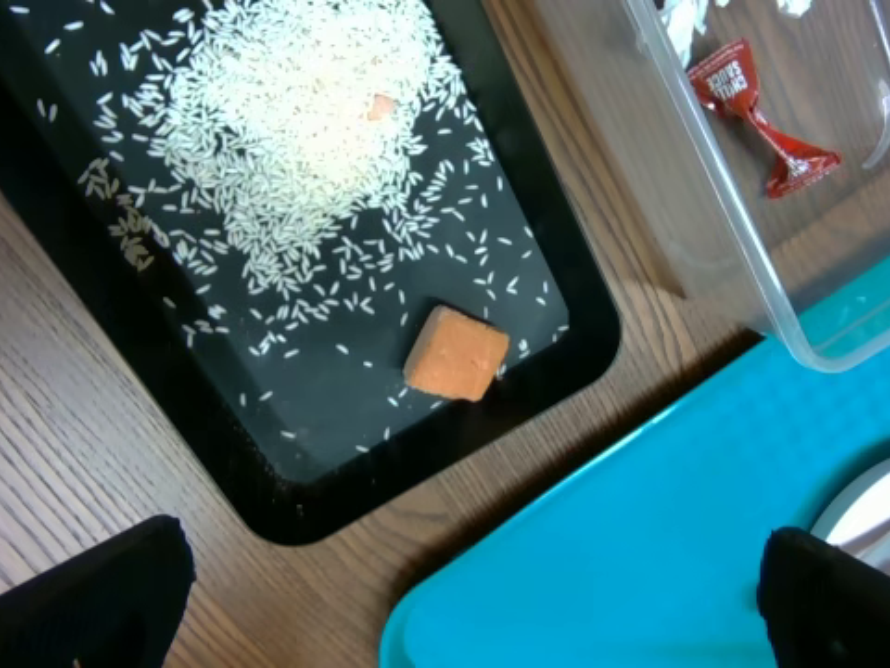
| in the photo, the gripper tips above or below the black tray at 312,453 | below |
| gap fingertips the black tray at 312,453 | 21.4 centimeters |
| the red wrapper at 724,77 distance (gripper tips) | 26.5 centimeters |
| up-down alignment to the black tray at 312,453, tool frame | 10.8 centimeters down |
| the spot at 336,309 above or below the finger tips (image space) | above |
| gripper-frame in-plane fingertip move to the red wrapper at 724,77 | 11.5 centimeters right, 5.8 centimeters up |
